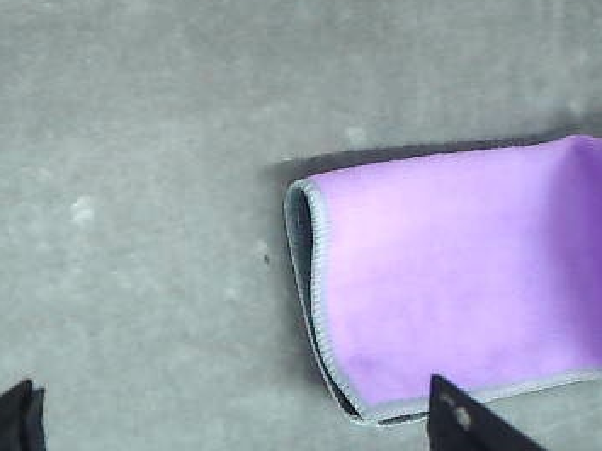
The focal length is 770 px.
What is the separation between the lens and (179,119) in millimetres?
311

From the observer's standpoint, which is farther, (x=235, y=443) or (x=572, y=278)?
(x=572, y=278)

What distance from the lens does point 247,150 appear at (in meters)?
0.324

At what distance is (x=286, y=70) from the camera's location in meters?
0.333

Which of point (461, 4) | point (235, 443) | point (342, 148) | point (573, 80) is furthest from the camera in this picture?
point (573, 80)

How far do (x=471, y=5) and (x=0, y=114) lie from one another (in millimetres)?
225

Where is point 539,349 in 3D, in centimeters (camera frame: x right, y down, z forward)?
(11.2, 5.8, 37.7)

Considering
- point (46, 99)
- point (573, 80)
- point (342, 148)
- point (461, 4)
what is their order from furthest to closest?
point (573, 80)
point (461, 4)
point (342, 148)
point (46, 99)

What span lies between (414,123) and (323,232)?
0.267ft

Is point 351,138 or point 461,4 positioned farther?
point 461,4

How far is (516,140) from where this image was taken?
1.269 ft

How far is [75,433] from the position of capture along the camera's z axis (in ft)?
0.953

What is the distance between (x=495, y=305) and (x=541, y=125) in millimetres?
95

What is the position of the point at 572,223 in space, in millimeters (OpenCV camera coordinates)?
(125, -1, 372)

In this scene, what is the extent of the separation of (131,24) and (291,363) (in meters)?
0.155

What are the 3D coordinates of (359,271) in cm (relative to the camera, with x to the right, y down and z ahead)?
(2.4, 1.9, 32.8)

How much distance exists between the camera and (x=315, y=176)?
32.0cm

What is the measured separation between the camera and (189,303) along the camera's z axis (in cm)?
31.1

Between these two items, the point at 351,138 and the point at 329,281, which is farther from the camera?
the point at 351,138

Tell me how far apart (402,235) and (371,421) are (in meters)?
0.079

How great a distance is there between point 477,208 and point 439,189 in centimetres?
2.3

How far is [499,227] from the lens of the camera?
1.187 ft

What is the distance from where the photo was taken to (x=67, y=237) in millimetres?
290
